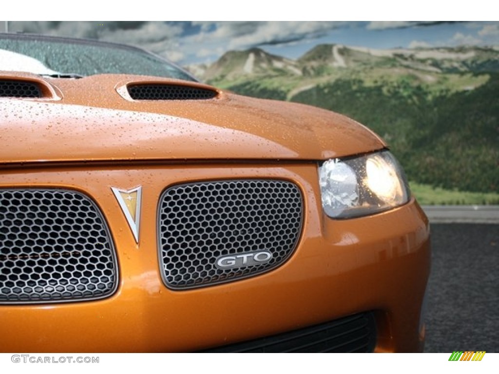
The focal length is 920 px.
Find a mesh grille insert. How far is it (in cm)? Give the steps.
Location: (226, 228)
Endpoints: (159, 248), (302, 206)
Size in the image = √((302 - 159)² + (248 - 206)²) = 149 px
True size ≈ 38.0 cm
Depth = focal length × true size / size in the image = 920 × 38.0 / 149 = 234.6 cm
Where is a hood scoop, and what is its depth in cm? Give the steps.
Location: (169, 92)
Endpoints: (127, 90), (217, 93)
Size in the image = √((217 - 127)² + (93 - 90)²) = 90 px
True size ≈ 29.3 cm
Depth = focal length × true size / size in the image = 920 × 29.3 / 90 = 299.5 cm
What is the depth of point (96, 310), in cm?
217.6
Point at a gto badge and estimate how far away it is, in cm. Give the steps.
Location: (243, 260)
Endpoints: (215, 264), (271, 255)
Size in the image = √((271 - 215)² + (264 - 255)²) = 57 px
True size ≈ 14.4 cm
Depth = focal length × true size / size in the image = 920 × 14.4 / 57 = 232.4 cm
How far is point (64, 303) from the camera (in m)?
2.178
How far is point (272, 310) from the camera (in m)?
2.333
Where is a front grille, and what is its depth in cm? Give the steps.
Location: (316, 339)
Endpoints: (204, 351), (375, 331)
Size in the image = √((375 - 204)² + (351 - 331)²) = 172 px
True size ≈ 46.5 cm
Depth = focal length × true size / size in the image = 920 × 46.5 / 172 = 248.7 cm
